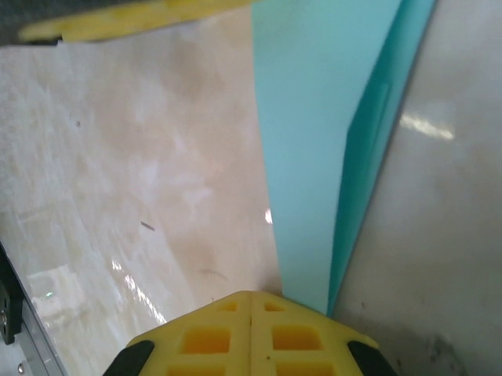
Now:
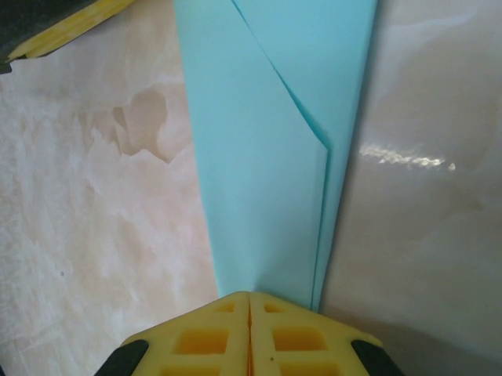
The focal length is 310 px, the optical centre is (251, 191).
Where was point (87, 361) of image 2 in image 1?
[101, 225]
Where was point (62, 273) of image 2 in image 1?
[81, 123]
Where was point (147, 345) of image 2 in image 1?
on the gripper
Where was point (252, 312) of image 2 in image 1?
on the gripper
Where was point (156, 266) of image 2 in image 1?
[229, 101]
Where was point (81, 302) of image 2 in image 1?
[102, 157]
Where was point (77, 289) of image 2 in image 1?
[99, 141]
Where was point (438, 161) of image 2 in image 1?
out of view
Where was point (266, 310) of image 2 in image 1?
on the gripper
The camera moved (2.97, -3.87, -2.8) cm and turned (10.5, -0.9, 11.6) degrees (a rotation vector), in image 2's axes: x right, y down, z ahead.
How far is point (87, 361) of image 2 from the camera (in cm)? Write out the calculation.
In image 1: (101, 225)
Lens distortion: small
Without the rotation = (101, 225) rotated by (-10.5, 0.9, -11.6) degrees = (116, 314)
Parallax in y = 314 − 361 = -47 px
Pixels from centre = 314 − 191 = 123 px
Depth = (focal length × move down − pixels from centre × move ahead) / parallax = (310 × (-3.87) − 123 × (-2.8)) / (-47) = (-1199.7 − (-344.4)) / (-47) = -855.3 / (-47) = 18.2 cm
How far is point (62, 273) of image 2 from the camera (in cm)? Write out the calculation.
In image 1: (81, 123)
Lens distortion: small
Without the rotation = (81, 123) rotated by (-10.5, 0.9, -11.6) degrees = (85, 215)
Parallax in y = 215 − 273 = -58 px
Pixels from centre = 215 − 191 = 24 px
Depth = (focal length × move down − pixels from centre × move ahead) / parallax = (310 × (-3.87) − 24 × (-2.8)) / (-58) = (-1199.7 − (-67.2)) / (-58) = -1132.5 / (-58) = 19.5 cm
